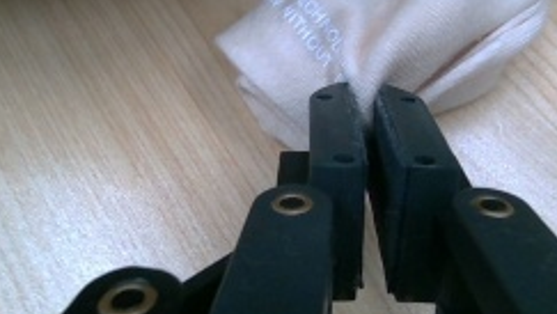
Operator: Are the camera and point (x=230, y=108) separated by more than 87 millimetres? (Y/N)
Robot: Y
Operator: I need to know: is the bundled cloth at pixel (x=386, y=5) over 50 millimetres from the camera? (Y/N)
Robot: Y
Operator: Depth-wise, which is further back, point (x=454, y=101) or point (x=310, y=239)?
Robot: It would be point (x=454, y=101).
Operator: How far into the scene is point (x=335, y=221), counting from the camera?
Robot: 73 millimetres.
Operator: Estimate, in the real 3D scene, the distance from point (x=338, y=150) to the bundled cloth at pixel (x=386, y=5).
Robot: Estimated: 33 millimetres.
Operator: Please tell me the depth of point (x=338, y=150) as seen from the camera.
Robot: Depth: 74 millimetres.
